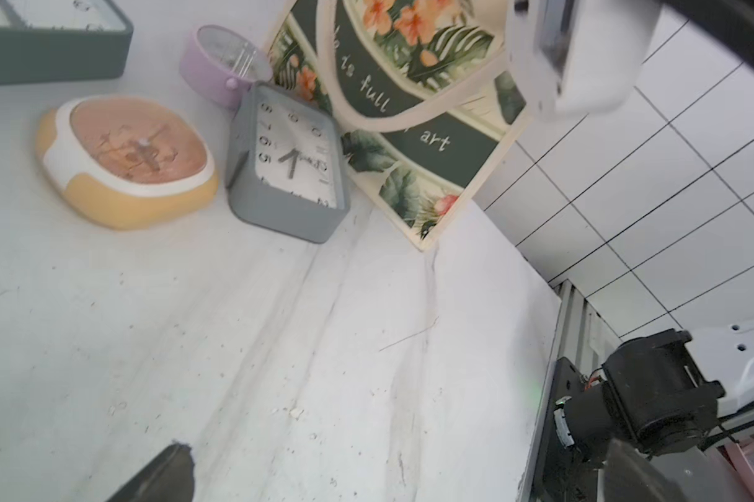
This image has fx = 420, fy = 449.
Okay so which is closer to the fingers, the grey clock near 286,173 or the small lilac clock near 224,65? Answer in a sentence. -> Out of the grey clock near 286,173 and the small lilac clock near 224,65, the TCP is closer to the grey clock.
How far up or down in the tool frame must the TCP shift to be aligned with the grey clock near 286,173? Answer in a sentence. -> In the gripper's own frame, the vertical correction needed to align with the grey clock near 286,173 is 3.6 centimeters down.
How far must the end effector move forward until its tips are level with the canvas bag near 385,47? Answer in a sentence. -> Only counting the approach direction, the canvas bag near 385,47 is forward of the fingertip plane by 35.9 centimeters.
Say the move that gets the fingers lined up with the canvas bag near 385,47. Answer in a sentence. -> Before approaching the canvas bag near 385,47, the arm must first move 0.1 centimeters to the left and 5.1 centimeters up.
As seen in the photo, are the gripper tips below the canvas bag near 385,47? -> Yes.
